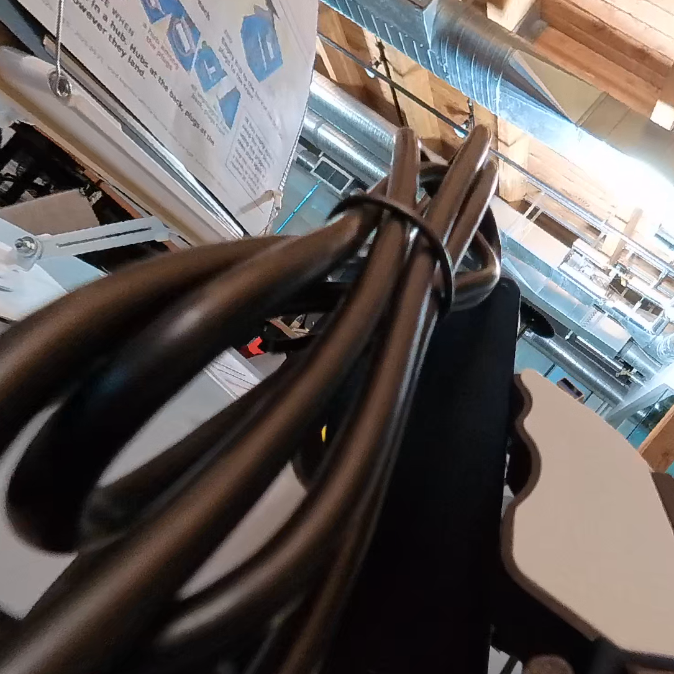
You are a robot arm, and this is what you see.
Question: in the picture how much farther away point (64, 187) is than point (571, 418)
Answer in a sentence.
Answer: Depth difference is 427.9 centimeters.

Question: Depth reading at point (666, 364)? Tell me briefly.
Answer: Approximately 422.9 centimeters.

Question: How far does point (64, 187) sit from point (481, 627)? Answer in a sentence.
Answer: They're about 483.6 centimeters apart.

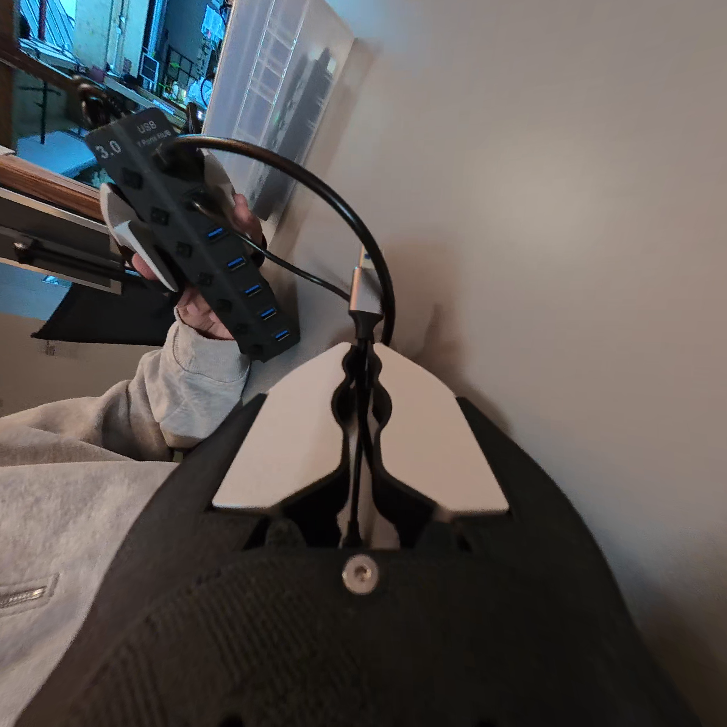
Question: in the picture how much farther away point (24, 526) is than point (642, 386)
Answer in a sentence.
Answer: Depth difference is 17.6 centimeters.

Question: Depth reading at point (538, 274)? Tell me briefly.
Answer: Approximately 11.2 centimeters.

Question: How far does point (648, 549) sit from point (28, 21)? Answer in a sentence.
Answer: They're about 745.5 centimeters apart.

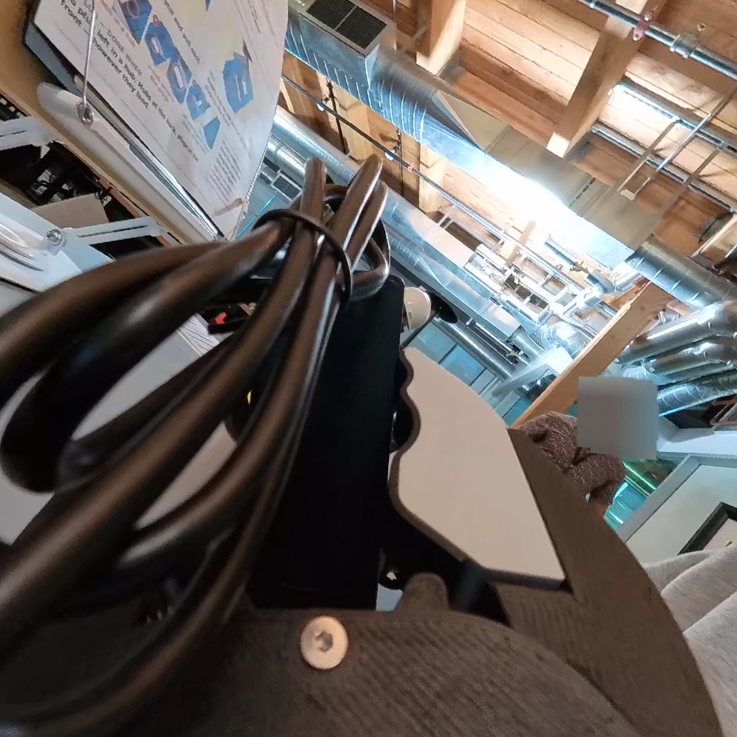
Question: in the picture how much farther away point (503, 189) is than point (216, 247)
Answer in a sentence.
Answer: Depth difference is 290.2 centimeters.

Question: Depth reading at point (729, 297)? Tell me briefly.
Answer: Approximately 259.0 centimeters.

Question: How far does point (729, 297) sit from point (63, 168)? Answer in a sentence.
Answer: They're about 543.0 centimeters apart.

